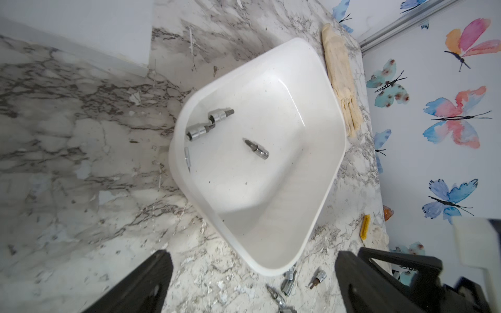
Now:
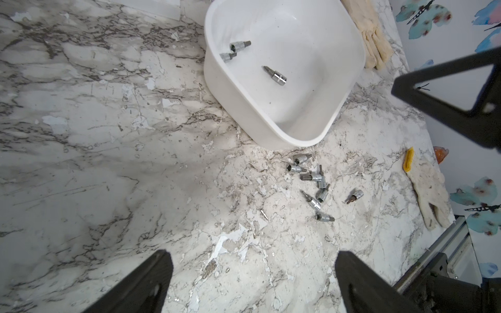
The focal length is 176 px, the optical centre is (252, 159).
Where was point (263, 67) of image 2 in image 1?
[244, 140]
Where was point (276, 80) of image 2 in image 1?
[258, 154]
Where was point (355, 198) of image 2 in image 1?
[318, 281]
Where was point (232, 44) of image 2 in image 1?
[211, 115]
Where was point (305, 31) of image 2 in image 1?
[291, 97]
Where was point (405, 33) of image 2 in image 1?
[372, 99]
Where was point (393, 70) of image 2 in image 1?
[361, 136]
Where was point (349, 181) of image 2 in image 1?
[314, 260]
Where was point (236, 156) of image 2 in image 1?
[196, 259]
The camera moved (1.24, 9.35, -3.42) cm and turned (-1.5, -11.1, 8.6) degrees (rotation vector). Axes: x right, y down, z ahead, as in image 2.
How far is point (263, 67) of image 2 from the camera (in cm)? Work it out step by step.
Match in image 1: (244, 140)
Lens distortion: small, but non-square pixels can throw off triangulation
Estimated depth ≈ 25.4 cm
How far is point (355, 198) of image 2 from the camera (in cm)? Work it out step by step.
Match in image 1: (318, 281)
Lens distortion: small, but non-square pixels can throw off triangulation
Estimated depth ≈ 29.0 cm
